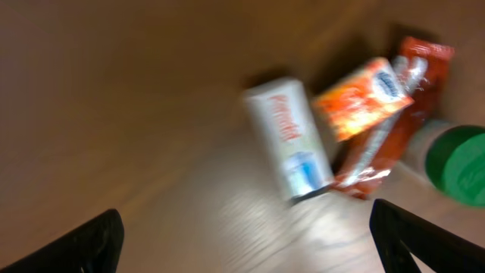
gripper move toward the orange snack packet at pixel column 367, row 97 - Right by 11 centimeters, then up by 1 centimeter, then forward by 14 centimeters.
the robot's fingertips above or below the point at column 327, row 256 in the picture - Above.
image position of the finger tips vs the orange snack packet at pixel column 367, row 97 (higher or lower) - Lower.
